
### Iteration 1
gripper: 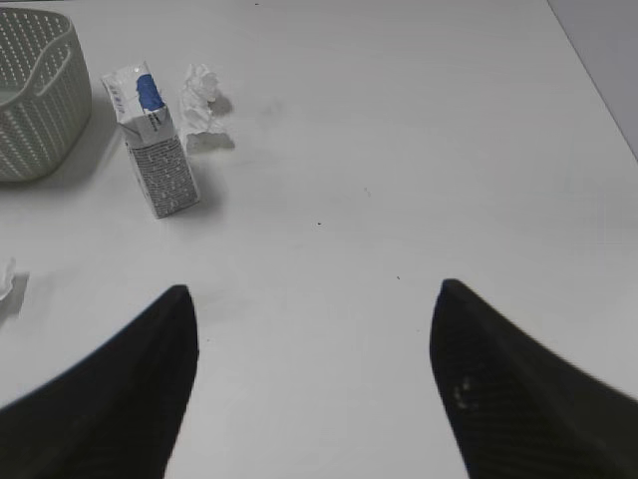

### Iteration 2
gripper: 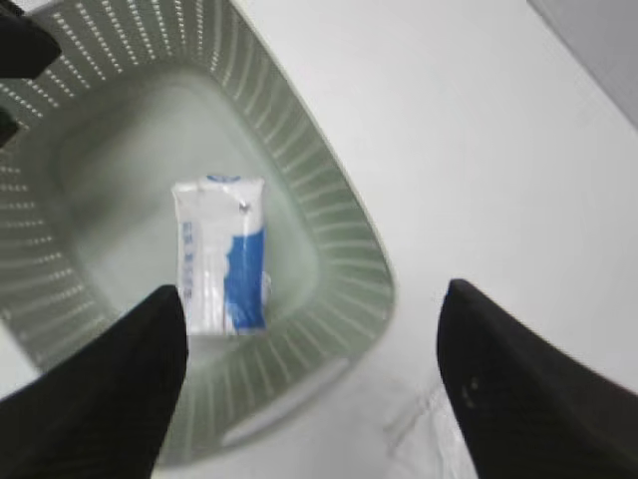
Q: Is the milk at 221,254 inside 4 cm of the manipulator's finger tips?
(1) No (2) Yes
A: (1) No
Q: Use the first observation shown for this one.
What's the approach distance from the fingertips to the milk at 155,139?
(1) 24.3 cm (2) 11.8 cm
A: (1) 24.3 cm
